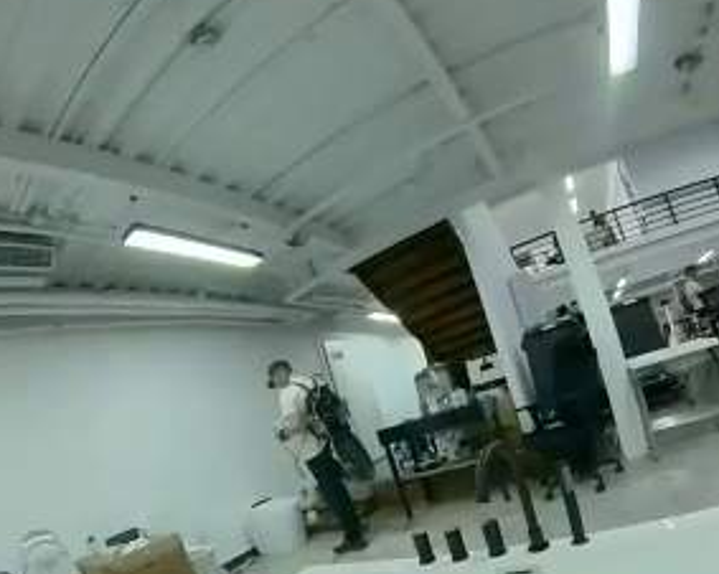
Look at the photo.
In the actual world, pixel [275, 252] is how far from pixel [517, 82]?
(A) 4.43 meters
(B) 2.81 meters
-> (B) 2.81 meters
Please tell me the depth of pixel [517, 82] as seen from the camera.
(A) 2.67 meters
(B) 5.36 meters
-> (A) 2.67 meters
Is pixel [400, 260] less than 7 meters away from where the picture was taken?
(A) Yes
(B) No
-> (A) Yes
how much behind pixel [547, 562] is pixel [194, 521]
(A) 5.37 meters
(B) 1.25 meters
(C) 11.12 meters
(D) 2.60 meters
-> (D) 2.60 meters
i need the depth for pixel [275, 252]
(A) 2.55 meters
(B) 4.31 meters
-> (B) 4.31 meters
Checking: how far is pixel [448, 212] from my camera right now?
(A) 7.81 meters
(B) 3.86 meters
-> (B) 3.86 meters
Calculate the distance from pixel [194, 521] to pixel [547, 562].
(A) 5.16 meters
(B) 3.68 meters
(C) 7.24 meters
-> (B) 3.68 meters
